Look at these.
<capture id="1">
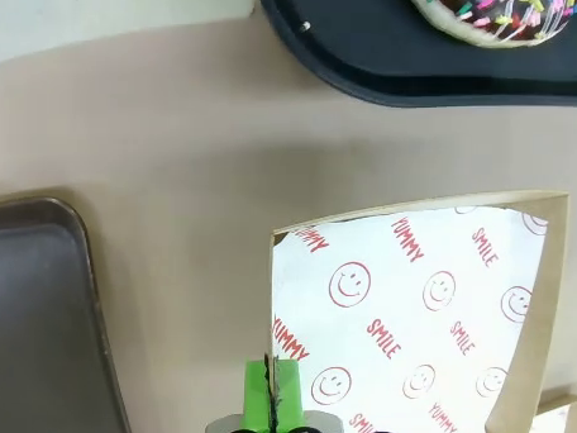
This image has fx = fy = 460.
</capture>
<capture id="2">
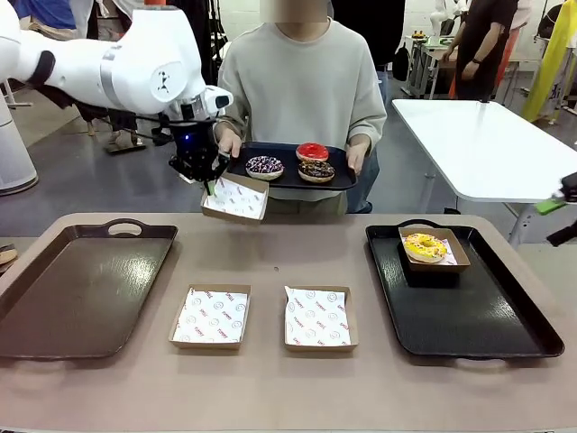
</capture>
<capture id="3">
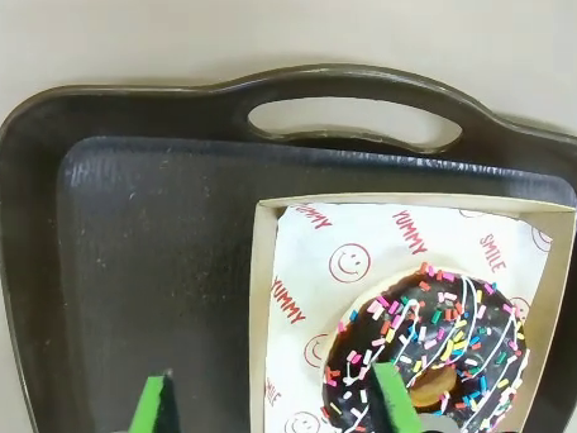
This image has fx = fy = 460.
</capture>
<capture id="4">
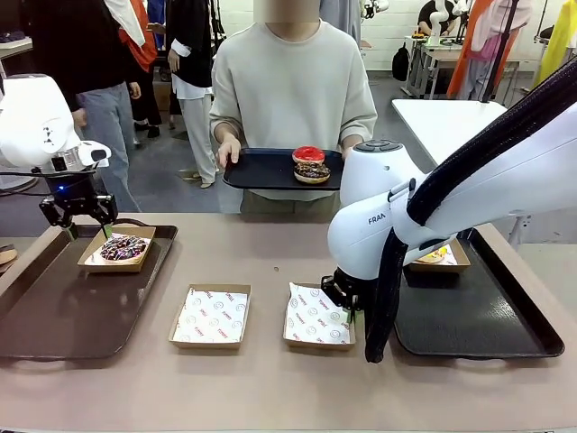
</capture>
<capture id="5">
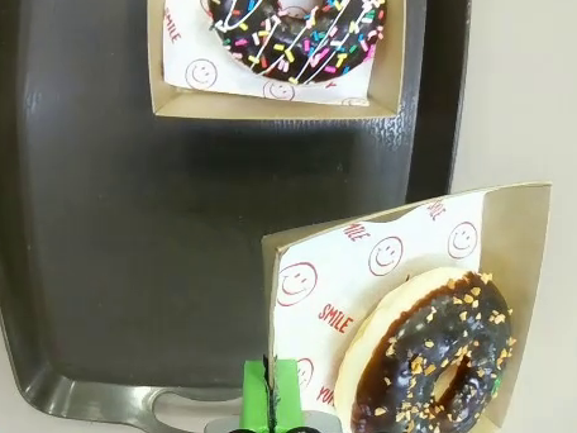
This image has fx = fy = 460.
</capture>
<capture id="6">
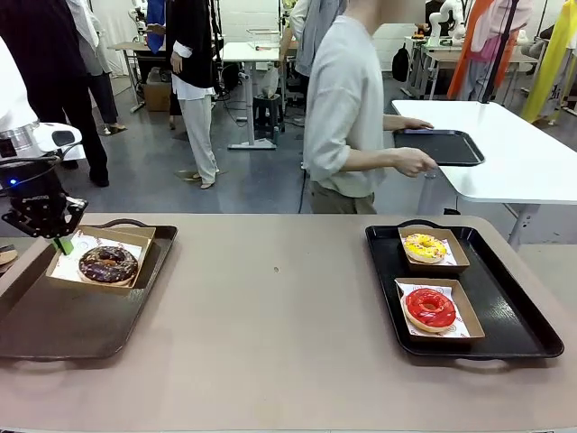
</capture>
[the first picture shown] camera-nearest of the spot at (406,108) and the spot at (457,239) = spot at (457,239)
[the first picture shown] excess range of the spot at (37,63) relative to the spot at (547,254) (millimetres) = 101
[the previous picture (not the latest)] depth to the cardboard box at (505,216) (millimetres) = 177
